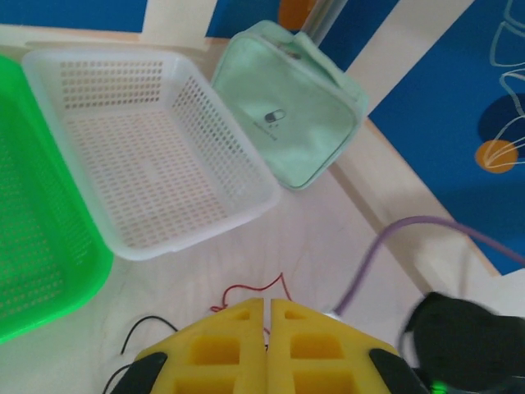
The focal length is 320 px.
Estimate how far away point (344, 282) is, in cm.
59.5
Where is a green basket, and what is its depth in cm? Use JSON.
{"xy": [55, 258], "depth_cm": 40.0}
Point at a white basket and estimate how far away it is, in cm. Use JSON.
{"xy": [168, 172], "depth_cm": 55.0}
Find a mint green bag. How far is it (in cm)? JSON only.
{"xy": [298, 107], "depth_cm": 53.8}
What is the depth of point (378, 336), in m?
0.560
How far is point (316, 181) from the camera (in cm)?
71.8
